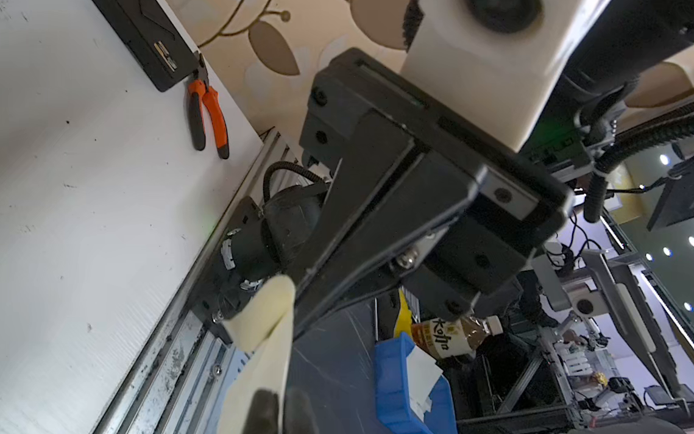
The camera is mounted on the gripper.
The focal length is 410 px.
From where the camera is, is the spot at x=44, y=71 the more distant one compared to the spot at x=3, y=359? (yes/no)
=> Yes.
Between the spot at x=309, y=430 and the spot at x=320, y=308, which is further from where the shot was taken?
=> The spot at x=320, y=308.
For this image, is the spot at x=390, y=414 less than 30 centimeters away from the camera? (yes/no)
=> No.
distance camera the spot at x=365, y=180
=> 15.2 centimeters.
